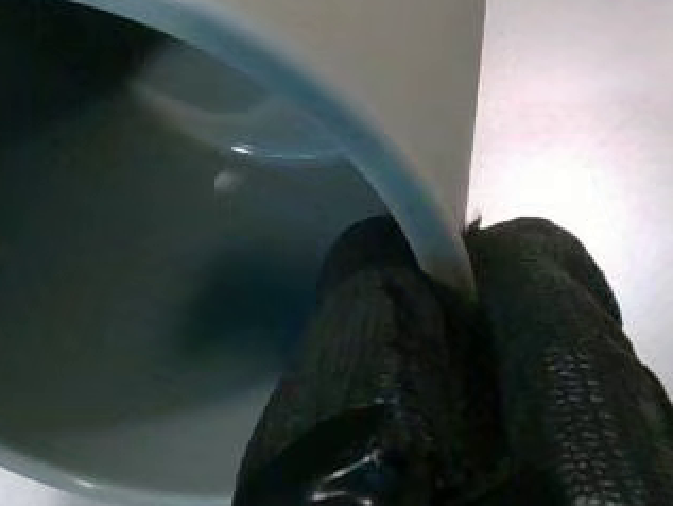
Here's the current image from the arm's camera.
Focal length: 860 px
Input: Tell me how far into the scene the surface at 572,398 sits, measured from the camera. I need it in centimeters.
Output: Maybe 6 centimeters.
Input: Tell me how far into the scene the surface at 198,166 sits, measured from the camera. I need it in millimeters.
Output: It's roughly 151 millimeters from the lens.
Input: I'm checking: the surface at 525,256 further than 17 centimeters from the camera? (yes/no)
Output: no
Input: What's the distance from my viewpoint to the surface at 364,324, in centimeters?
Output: Depth: 7 centimeters.
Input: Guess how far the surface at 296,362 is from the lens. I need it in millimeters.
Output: Roughly 72 millimeters from the viewpoint.
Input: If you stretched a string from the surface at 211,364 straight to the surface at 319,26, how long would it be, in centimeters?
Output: Looks like 7 centimeters.
